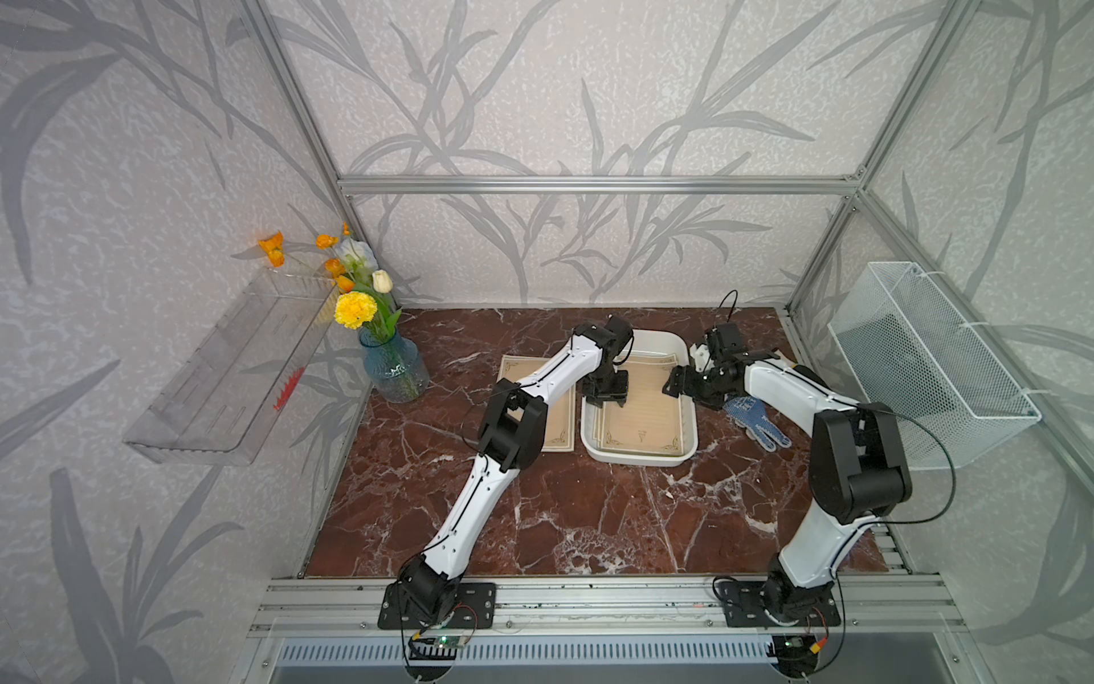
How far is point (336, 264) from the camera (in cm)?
95.1
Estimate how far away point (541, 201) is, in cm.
101.8
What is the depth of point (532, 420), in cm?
63.0
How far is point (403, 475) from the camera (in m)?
0.915
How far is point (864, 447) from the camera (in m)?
0.545
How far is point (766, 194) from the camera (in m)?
1.014
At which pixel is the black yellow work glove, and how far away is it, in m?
(802, 369), 1.068 m
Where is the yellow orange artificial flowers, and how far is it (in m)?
(364, 302), 0.790 m
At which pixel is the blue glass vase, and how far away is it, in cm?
(396, 370), 94.6 cm
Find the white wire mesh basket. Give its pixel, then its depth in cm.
(897, 359), 86.6 cm
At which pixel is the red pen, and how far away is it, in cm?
(293, 381), 68.3 cm
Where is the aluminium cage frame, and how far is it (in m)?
(894, 602), 0.768 m
